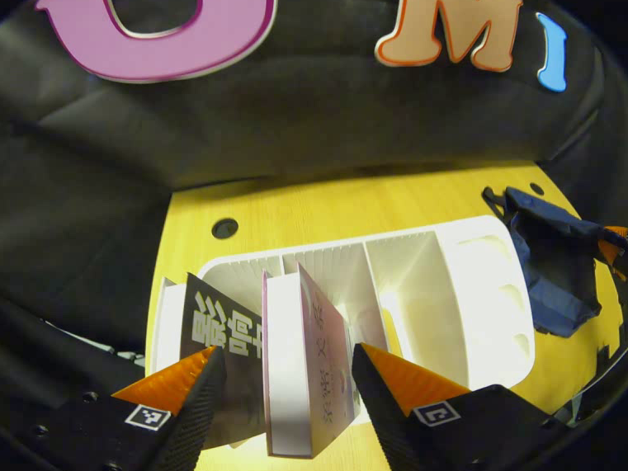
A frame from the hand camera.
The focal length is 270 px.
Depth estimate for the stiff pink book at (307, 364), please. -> 150 mm
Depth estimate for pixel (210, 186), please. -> 547 mm
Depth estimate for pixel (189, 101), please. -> 284 mm
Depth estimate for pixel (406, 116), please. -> 389 mm
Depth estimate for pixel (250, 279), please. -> 270 mm
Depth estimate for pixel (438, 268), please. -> 268 mm
